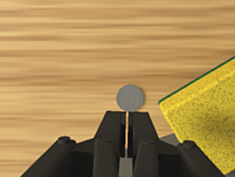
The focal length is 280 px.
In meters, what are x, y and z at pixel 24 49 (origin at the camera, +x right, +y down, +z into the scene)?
(-0.078, -0.033, 0.232)

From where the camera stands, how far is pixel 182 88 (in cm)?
23.3

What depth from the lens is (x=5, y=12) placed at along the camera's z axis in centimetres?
22.6

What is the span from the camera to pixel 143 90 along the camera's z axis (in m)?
0.24

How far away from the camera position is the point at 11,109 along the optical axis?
0.24 m

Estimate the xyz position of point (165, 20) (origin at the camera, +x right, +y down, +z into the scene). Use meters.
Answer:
(0.039, -0.057, 0.226)

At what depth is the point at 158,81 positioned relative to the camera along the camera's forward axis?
23.7 cm

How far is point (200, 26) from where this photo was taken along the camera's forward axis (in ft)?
0.74

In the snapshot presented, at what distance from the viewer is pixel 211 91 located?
0.20 m

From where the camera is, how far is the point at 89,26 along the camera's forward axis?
22.8 cm

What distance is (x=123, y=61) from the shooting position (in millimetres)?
234
